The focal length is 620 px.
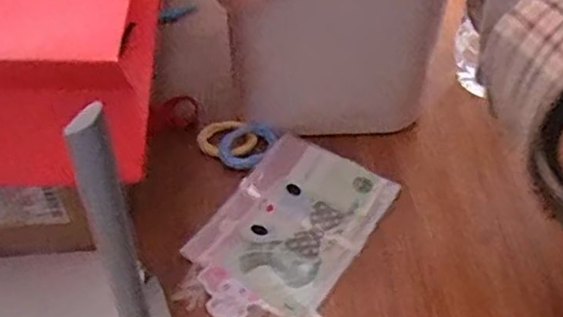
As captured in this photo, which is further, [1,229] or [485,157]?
[485,157]

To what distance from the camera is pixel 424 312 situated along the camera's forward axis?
37.0cm

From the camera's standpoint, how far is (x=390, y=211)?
421 millimetres

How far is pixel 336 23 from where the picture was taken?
1.341ft

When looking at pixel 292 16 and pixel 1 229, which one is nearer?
pixel 1 229

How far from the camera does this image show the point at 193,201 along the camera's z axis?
449 mm

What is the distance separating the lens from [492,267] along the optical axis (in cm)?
39.0

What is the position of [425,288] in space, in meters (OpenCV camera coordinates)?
(0.089, 0.081, 0.381)

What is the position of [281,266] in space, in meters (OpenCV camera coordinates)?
(0.000, 0.068, 0.388)

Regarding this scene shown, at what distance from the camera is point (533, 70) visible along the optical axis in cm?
22.1

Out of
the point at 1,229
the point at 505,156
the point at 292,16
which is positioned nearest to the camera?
the point at 1,229

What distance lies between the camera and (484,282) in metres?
0.383

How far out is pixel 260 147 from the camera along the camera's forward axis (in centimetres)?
46.5

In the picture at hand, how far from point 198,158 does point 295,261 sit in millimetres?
122

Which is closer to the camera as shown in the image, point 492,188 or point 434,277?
point 434,277

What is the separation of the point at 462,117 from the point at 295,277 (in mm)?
184

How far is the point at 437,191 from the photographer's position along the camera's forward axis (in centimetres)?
42.9

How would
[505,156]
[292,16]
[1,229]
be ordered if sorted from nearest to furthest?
[1,229], [292,16], [505,156]

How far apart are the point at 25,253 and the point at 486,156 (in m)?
0.318

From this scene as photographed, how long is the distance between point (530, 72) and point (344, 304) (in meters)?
0.197

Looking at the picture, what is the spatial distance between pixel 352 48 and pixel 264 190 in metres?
0.114

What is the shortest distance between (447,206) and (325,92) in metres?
0.120

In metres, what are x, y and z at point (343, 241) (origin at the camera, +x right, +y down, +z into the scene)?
(0.041, 0.054, 0.404)
